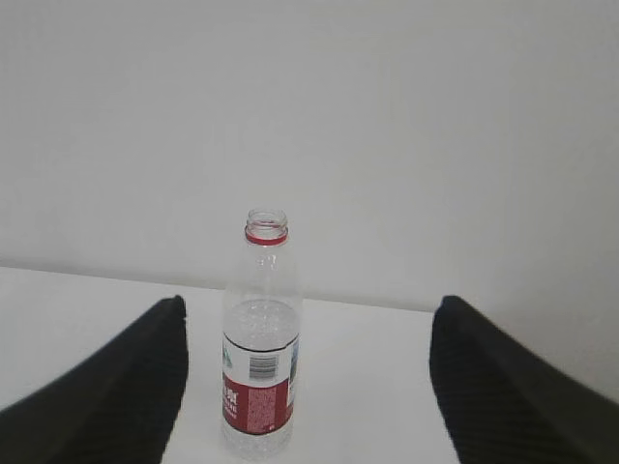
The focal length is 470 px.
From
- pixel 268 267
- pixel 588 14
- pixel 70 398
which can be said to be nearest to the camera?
pixel 70 398

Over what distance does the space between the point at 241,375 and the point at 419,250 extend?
12.16 inches

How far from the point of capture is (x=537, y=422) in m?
0.07

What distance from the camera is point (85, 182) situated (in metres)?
0.60

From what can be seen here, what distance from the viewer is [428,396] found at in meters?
0.49

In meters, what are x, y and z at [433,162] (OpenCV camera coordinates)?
(0.140, -0.059, 0.546)

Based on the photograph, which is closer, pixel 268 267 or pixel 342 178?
pixel 268 267

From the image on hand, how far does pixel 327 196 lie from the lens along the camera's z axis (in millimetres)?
577

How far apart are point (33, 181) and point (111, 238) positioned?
11.6cm

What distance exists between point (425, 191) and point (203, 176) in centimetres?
26.8

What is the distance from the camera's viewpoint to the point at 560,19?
472mm

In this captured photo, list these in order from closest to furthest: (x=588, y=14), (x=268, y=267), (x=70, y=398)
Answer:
(x=70, y=398)
(x=268, y=267)
(x=588, y=14)

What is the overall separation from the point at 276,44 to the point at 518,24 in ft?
0.81

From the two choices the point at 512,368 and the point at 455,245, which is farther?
the point at 455,245

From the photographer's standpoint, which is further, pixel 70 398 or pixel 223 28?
pixel 223 28

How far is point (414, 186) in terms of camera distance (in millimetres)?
561

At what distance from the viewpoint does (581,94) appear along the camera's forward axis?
0.50 m

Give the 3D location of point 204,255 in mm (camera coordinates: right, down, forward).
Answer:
(-143, 55, 632)

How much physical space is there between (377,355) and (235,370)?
0.22 m

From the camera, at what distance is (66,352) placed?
507mm

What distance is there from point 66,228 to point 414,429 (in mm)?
494

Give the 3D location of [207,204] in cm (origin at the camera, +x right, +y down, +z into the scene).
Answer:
(-13.1, -1.3, 59.8)

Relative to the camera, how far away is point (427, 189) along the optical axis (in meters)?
0.56
